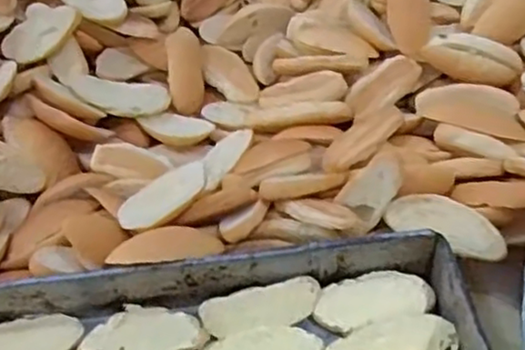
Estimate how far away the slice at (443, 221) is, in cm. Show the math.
Opposite edges: (390, 203), (507, 248)
Physical size: about 10.2 cm
Size in pixels = sqrt((507 - 390)^2 + (248 - 203)^2) = 125 px
Focal length: about 670 px
Depth = focal length * physical size / size in pixels = 670 * 10.2 / 125 = 54.7 cm
